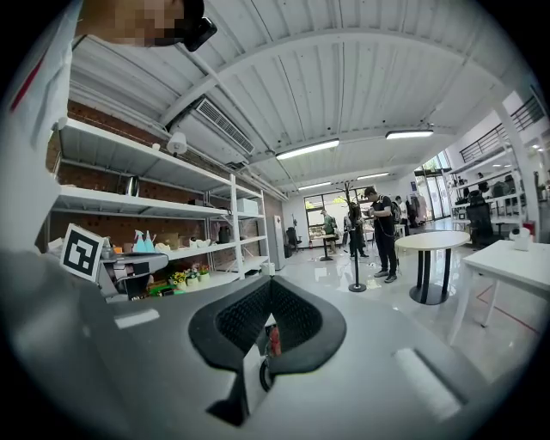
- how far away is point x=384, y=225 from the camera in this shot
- It's about 1.72 m away.
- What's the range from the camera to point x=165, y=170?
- Around 1.04 m.
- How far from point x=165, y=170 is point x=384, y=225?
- ~3.04 m
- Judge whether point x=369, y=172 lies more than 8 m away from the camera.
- No.
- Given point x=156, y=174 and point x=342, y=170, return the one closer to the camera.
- Point x=156, y=174 is closer to the camera.
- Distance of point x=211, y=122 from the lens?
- The camera is 1.35 m from point x=211, y=122.
